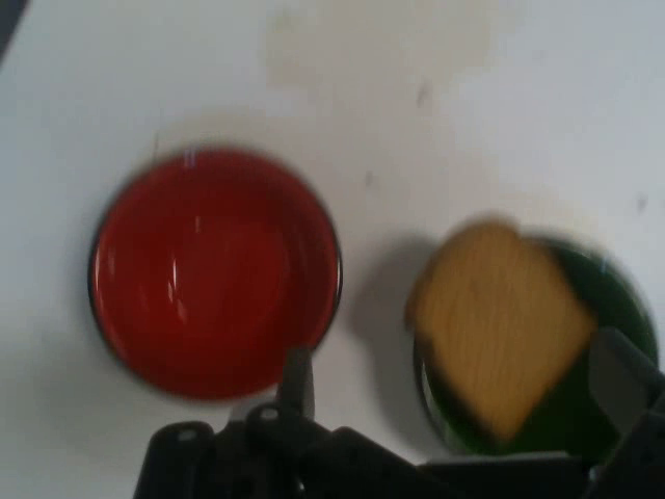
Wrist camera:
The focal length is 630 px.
distance between the spot at [21, 246] and the green plate located at [614, 301] (centimeters): 40.5
camera-to-green plate located at [614, 301] distance (centimeters): 41.7
true distance the empty red bowl located at [216, 271] to the spot at [366, 171] (centimeters): 13.0
lens-to-spot at [366, 171] distance (centimeters): 45.9
direct distance the spot at [475, 212]–the spot at [6, 283] (centimeters): 33.5
the empty red bowl located at [216, 271] z-depth (centimeters): 43.7
